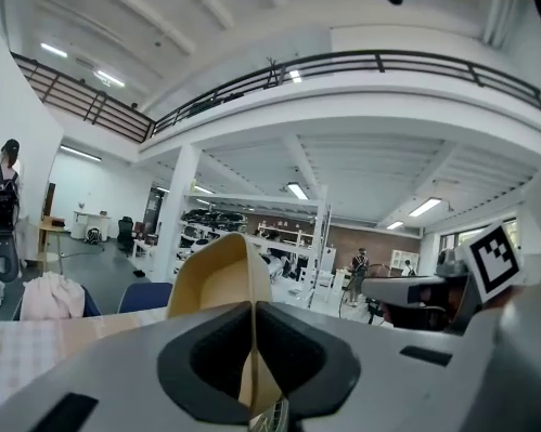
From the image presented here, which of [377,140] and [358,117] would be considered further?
[377,140]

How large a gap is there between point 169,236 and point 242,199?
1.332m

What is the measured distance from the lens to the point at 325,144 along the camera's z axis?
222.2 centimetres

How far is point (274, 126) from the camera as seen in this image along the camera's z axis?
1.670 meters

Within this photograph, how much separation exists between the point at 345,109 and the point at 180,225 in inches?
99.05

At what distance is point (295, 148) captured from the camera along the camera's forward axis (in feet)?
7.439

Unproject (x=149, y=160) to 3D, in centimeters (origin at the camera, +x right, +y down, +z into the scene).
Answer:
(-285.3, -137.9, 319.3)

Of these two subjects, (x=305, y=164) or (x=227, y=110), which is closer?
(x=227, y=110)

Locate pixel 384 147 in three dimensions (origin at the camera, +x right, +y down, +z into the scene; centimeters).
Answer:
(151.2, -90.2, 190.9)

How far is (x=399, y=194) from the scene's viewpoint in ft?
9.865

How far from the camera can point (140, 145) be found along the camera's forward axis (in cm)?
329.8

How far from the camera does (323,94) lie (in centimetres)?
142.9

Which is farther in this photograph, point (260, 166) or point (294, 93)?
point (260, 166)

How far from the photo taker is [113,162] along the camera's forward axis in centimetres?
345.9

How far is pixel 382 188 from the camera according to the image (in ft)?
9.973

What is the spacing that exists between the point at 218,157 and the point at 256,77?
1731 millimetres

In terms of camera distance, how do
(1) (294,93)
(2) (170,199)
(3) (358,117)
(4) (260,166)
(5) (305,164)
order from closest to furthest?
(3) (358,117) < (1) (294,93) < (2) (170,199) < (5) (305,164) < (4) (260,166)

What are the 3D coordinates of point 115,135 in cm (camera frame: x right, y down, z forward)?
(-366.3, -204.6, 272.9)

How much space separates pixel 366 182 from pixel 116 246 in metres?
6.474

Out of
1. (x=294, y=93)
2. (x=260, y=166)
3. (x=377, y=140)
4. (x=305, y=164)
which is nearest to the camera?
(x=294, y=93)

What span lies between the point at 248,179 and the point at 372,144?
10.238 feet

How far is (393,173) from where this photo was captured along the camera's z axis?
2.422 m

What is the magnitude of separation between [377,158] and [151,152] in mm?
4338
